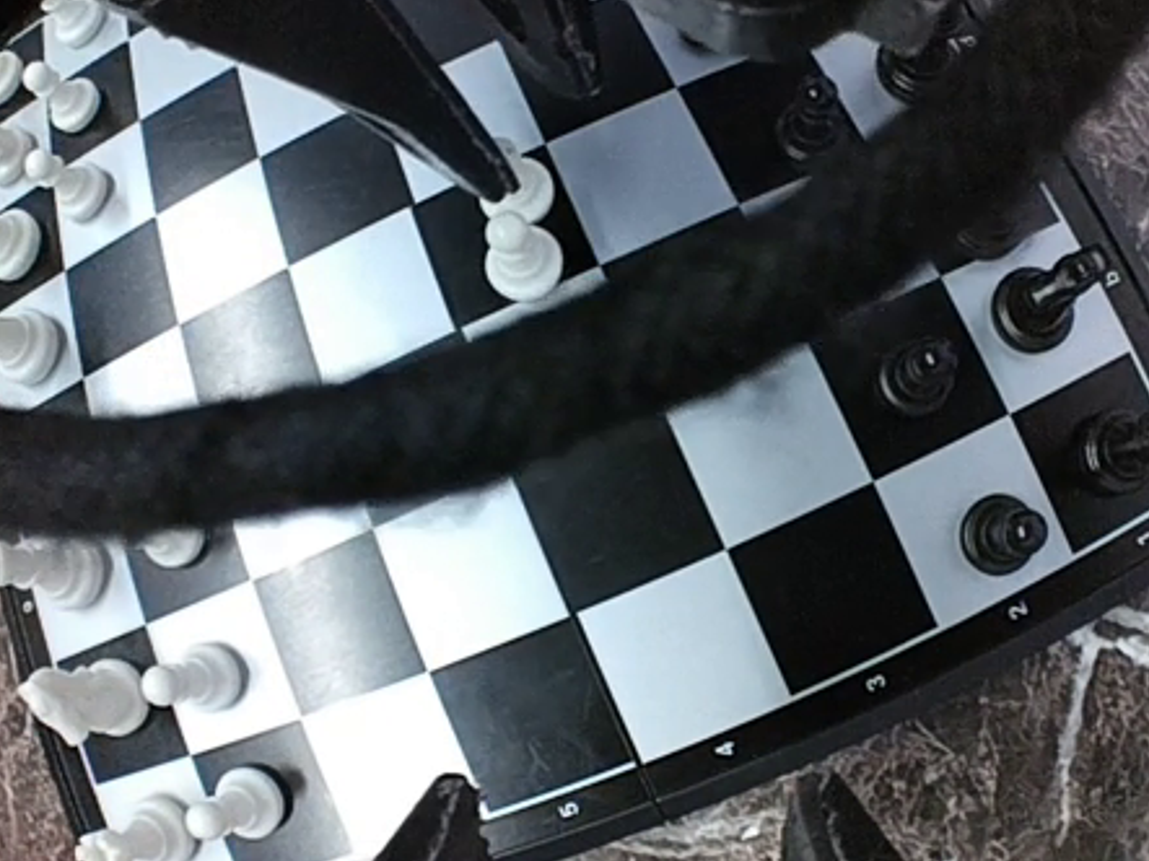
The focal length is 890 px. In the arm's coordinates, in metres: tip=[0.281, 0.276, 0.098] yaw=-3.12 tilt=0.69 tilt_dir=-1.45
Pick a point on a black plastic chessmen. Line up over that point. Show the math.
Black plastic chessmen: pixel (1033, 309)
Going straight down, the gripper lands at: (667, 722)
Gap right in the image ≈ 0.073 m
Gap up in the image ≈ 0.076 m
Image right, in the arm's axes = (cos(yaw), sin(yaw)) = (cos(-3.12), sin(-3.12)) = (-1.000, -0.022)
Image up, in the arm's axes = (-sin(yaw), cos(yaw)) = (0.022, -1.000)
Move = gap right · image right + gap up · image up = 0.073 · (-1.000, -0.022) + 0.076 · (0.022, -1.000) = (-0.071, -0.078) m
Goal = tip + move = (0.281, 0.276) + (-0.071, -0.078) = (0.210, 0.198) m
Distance to move = √((-0.071)² + (-0.078)²) = 0.105 m
Already lined up (within 0.02 m)? 0.105 ≥ 0.02, so no
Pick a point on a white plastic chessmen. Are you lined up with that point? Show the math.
White plastic chessmen: pixel (81, 701)
Going straight down, the gripper lands at: (667, 722)
Gap right in the image ≈ -0.122 m
Gap up in the image ≈ -0.004 m
Image right, in the arm's axes = (cos(yaw), sin(yaw)) = (cos(-3.12), sin(-3.12)) = (-1.000, -0.022)
Image up, in the arm's axes = (-sin(yaw), cos(yaw)) = (0.022, -1.000)
Move = gap right · image right + gap up · image up = -0.122 · (-1.000, -0.022) + (-0.004) · (0.022, -1.000) = (0.122, 0.007) m
Goal = tip + move = (0.281, 0.276) + (0.122, 0.007) = (0.403, 0.283) m
Distance to move = √(0.122² + 0.007²) = 0.122 m
Lined up (within 0.02 m)? 0.122 ≥ 0.02, so no
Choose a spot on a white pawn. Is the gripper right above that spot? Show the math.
White pawn: pixel (9, 239)
Going straight down, the gripper lands at: (667, 722)
Gap right in the image ≈ -0.171 m
Gap up in the image ≈ 0.107 m
Image right, in the arm's axes = (cos(yaw), sin(yaw)) = (cos(-3.12), sin(-3.12)) = (-1.000, -0.022)
Image up, in the arm's axes = (-sin(yaw), cos(yaw)) = (0.022, -1.000)
Move = gap right · image right + gap up · image up = -0.171 · (-1.000, -0.022) + 0.107 · (0.022, -1.000) = (0.173, -0.103) m
Goal = tip + move = (0.281, 0.276) + (0.173, -0.103) = (0.454, 0.173) m
Distance to move = √(0.173² + (-0.103)²) = 0.201 m
Lined up (within 0.02 m)? 0.201 ≥ 0.02, so no
